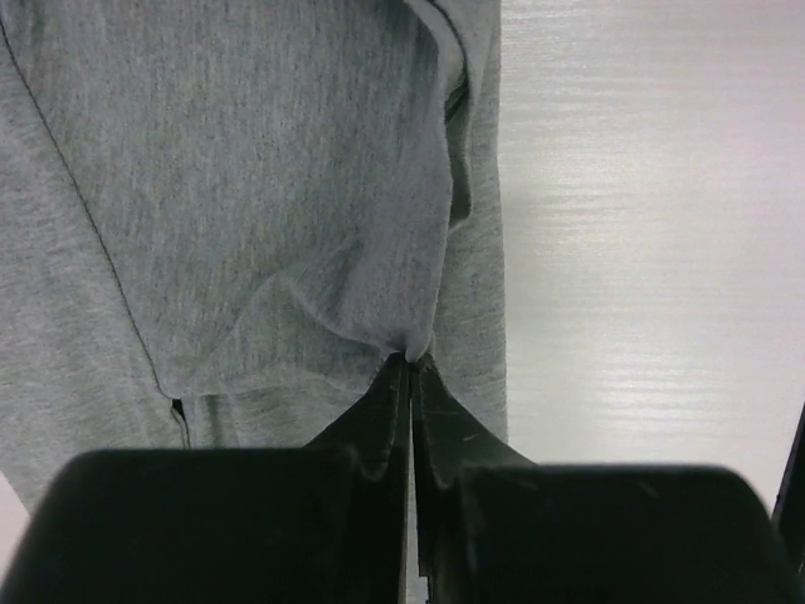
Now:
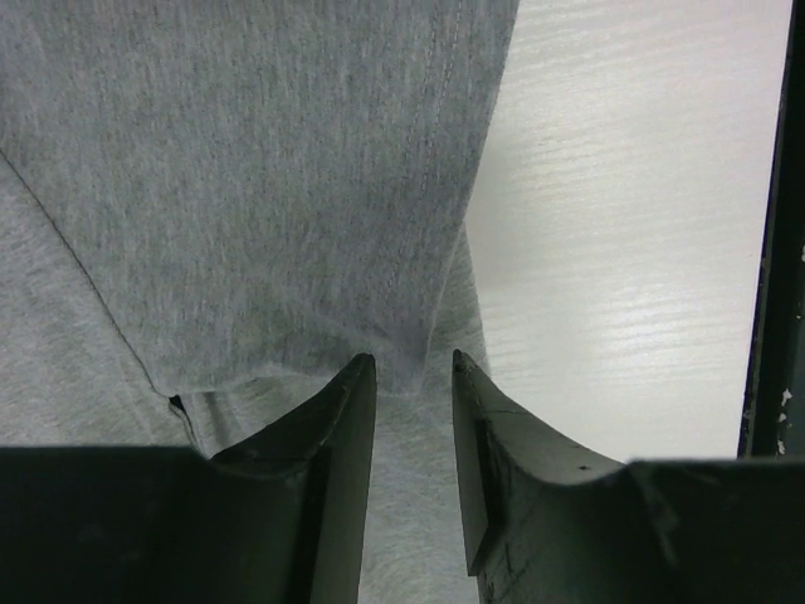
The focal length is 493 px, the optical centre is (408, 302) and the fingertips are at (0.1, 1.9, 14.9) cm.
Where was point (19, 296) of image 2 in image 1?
[36, 274]
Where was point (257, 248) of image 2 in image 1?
[288, 256]
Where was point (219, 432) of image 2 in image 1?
[216, 444]
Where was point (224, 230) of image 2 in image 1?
[257, 234]
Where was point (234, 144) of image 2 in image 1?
[283, 147]
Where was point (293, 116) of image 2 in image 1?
[347, 128]
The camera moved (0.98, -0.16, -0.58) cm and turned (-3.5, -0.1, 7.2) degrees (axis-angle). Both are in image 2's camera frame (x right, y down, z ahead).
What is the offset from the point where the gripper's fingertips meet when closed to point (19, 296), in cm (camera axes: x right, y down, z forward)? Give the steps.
Match in image 1: (36, 274)
Lens distortion: small
Without the rotation = (36, 274) rotated by (3.5, 0.1, -7.2) degrees = (34, 291)
Disparity in x = 34 - 19 = 15 px
Pixels from centre = 34 - 408 = -374 px
Depth = (focal length * move right - pixels from centre * move ahead) / disparity = (493 * 0.98 - (-374) * (-0.58)) / 15 = (483.14 - 216.92) / 15 = 266.22 / 15 = 17.7 cm
Right of the camera: about -14.2 cm
Down from the camera: about -0.2 cm
From the fingertips = (right, down, depth) - fingertips = (-14.2, -0.2, 17.7) - (0.1, 1.9, 14.9) = (-14.3, -2.1, 2.8) cm
Between the fingers? no
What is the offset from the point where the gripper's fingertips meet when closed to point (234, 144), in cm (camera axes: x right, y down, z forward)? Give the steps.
Match in image 1: (283, 147)
Lens distortion: small
Without the rotation = (283, 147) rotated by (3.5, 0.1, -7.2) degrees = (261, 131)
Disparity in x = 261 - 234 = 27 px
Pixels from centre = 261 - 408 = -147 px
Depth = (focal length * move right - pixels from centre * move ahead) / disparity = (493 * 0.98 - (-147) * (-0.58)) / 27 = (483.14 - 85.26) / 27 = 397.88 / 27 = 14.7 cm
Right of the camera = (x - centre x) * depth / focal length = (234 - 408) * 14.7 / 493 = -5.2 cm
Down from the camera = (y - centre y) * depth / focal length = (144 - 302) * 14.7 / 493 = -4.7 cm
From the fingertips = (right, down, depth) - fingertips = (-5.2, -4.7, 14.7) - (0.1, 1.9, 14.9) = (-5.3, -6.6, -0.2) cm
Between the fingers? no
